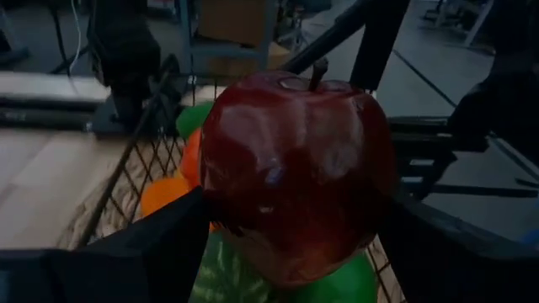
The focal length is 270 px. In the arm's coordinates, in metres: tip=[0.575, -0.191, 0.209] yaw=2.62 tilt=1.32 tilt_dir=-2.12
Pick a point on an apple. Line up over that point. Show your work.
Apple: at (295, 172)
Going straight down, the gripper lands at: (296, 201)
Gap right in the image ~ -0.007 m
Gap up in the image ~ -0.019 m, after correcting for the viewing angle (in raw pixels, the point is above the landing spot)
Image right, in the arm's axes = (cos(yaw), sin(yaw)) = (cos(2.62), sin(2.62)) = (-0.867, 0.498)
Image up, in the arm's axes = (-sin(yaw), cos(yaw)) = (-0.498, -0.867)
Move = gap right * image right + gap up * image up = -0.007 * (-0.867, 0.498) + (-0.019) * (-0.498, -0.867) = (0.016, 0.013) m
New position = tip + move = (0.575, -0.191) + (0.016, 0.013) = (0.591, -0.178) m
Length of the move = sqrt(0.016**2 + 0.013**2) = 0.021 m
Already lined up (within 0.02 m)? 0.021 >= 0.02, so no
